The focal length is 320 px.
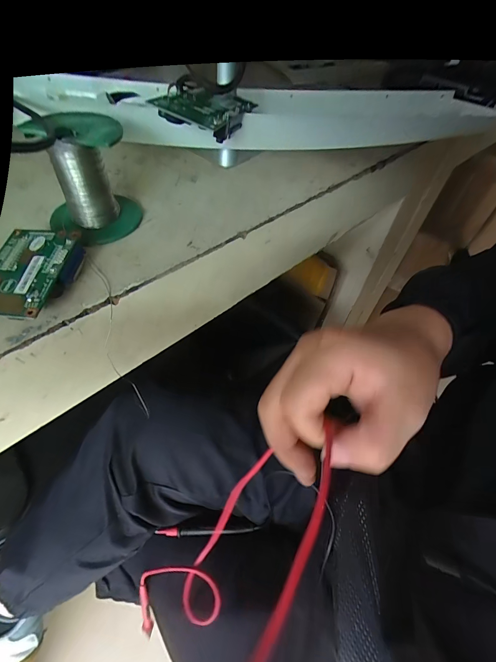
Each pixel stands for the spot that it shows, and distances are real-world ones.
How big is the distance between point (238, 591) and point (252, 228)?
0.339m

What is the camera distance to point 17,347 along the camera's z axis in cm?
18.3

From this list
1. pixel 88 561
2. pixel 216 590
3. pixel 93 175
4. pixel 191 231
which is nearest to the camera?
pixel 93 175

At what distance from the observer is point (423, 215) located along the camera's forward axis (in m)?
0.580

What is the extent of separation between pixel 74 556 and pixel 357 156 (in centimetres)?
51.0

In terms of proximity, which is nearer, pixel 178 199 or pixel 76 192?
pixel 76 192

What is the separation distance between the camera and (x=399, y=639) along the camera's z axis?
19.9cm

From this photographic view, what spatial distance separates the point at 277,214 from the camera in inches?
11.05

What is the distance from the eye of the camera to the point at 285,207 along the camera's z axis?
286 mm

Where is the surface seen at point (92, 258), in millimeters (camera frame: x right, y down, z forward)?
(-113, -53, 229)

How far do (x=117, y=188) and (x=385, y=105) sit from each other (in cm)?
26.4

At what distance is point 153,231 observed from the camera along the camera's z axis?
0.254 metres

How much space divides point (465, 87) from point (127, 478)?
0.596 metres

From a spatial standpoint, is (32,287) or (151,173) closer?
(32,287)

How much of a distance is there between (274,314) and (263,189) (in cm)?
25.4

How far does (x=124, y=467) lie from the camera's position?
32.2 centimetres

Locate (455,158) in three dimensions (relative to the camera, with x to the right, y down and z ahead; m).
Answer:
(0.325, -0.270, 0.494)

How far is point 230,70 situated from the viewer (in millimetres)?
290

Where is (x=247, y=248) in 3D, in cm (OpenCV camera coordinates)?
(-0.1, -7.2, 27.7)

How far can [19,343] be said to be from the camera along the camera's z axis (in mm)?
183

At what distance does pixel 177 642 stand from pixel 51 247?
396 mm

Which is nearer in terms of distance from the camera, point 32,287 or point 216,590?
point 32,287

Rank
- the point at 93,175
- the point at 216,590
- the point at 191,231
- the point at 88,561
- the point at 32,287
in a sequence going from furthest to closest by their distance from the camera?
the point at 88,561, the point at 216,590, the point at 191,231, the point at 93,175, the point at 32,287
